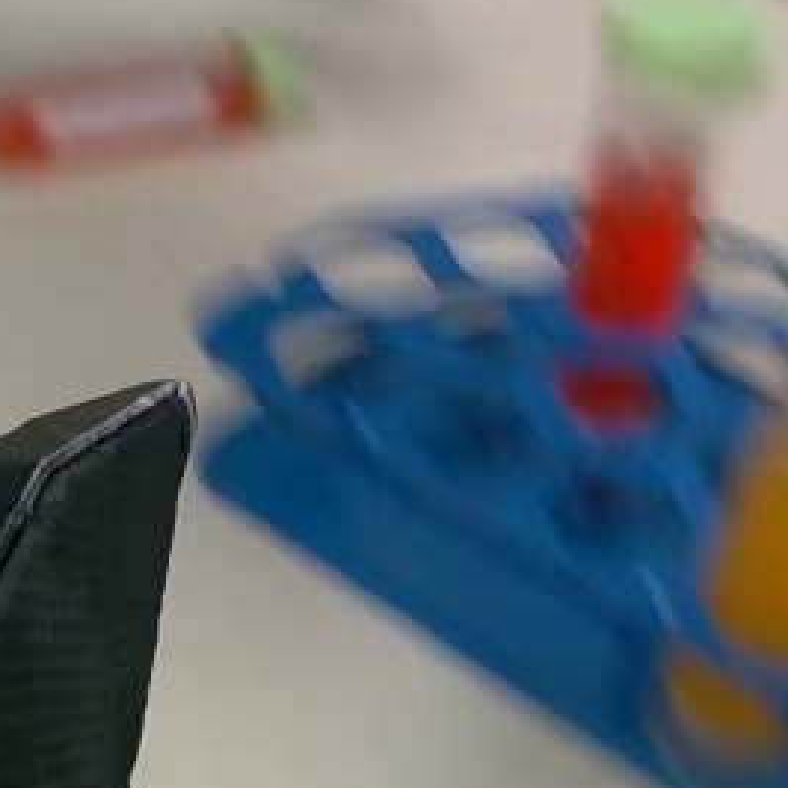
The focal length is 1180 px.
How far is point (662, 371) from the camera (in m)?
0.270
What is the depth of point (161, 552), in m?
0.091
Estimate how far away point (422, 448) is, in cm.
24.2
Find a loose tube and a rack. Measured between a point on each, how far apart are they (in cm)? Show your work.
Loose tube: pixel (119, 105), depth ≈ 38.0 cm
Rack: pixel (448, 508), depth ≈ 22.9 cm
Offset across the image ≈ 15.9 cm
Depth offset = 38.0 − 22.9 = 15.1 cm
Distance = √(offset across the image² + depth offset²) = √(15.9² + 15.1²) = 21.9 cm
